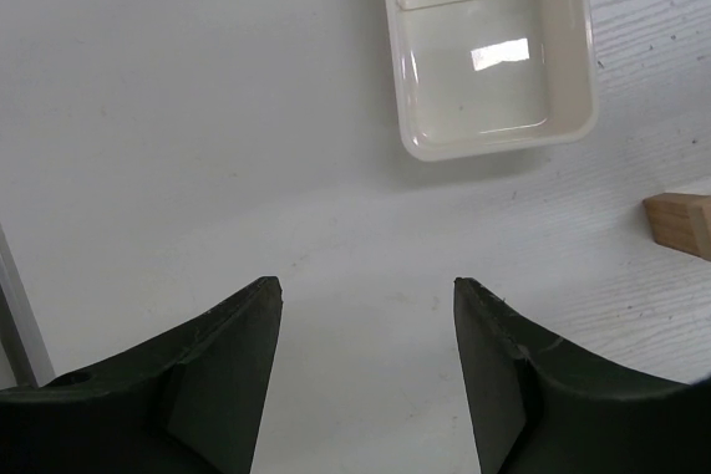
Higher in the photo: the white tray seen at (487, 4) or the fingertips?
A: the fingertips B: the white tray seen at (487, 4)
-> B
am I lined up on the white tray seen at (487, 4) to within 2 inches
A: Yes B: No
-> B
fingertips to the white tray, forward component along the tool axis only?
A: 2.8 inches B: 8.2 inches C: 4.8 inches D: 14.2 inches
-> B
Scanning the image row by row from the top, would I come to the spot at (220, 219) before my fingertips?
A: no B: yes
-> B
